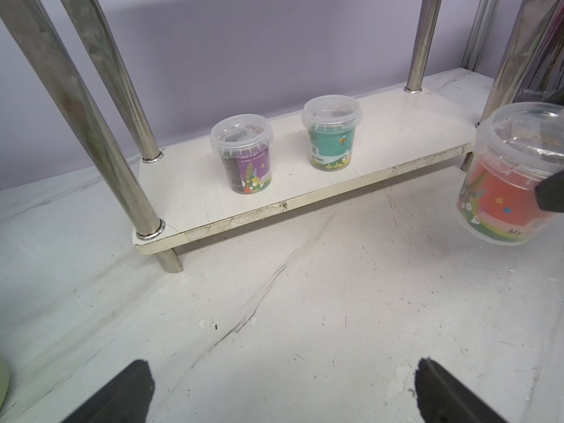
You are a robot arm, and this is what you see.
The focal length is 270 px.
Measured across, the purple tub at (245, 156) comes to 0.06 m.
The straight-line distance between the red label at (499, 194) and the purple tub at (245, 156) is 0.22 m.
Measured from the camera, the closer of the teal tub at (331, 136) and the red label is the red label.
